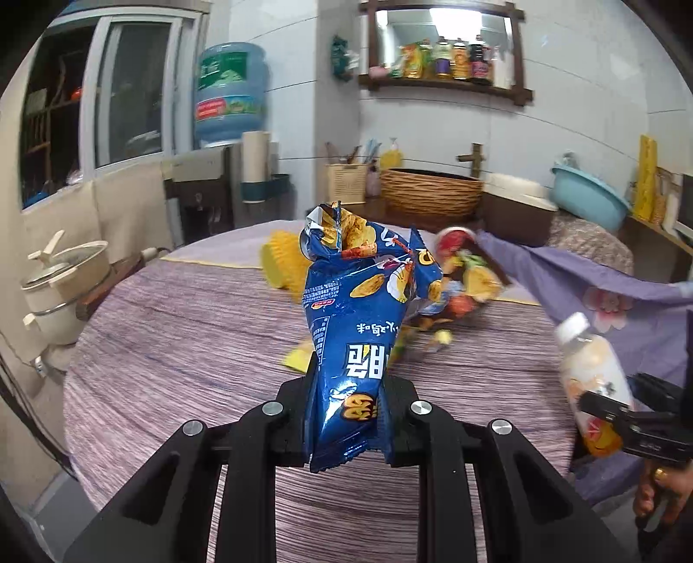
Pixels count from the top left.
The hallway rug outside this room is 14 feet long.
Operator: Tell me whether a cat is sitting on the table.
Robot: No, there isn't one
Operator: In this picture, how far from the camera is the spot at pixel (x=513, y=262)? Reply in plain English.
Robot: The depth is 644 mm.
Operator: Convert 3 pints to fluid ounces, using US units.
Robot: 48 US fluid ounces
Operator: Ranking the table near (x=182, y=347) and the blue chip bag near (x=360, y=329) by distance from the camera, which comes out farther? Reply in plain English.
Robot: The table.
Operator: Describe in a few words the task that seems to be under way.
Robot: Picking up packaged snacks and a bottle
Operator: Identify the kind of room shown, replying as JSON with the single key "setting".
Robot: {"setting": "kitchen or dining area"}
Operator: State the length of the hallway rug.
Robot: 14 feet
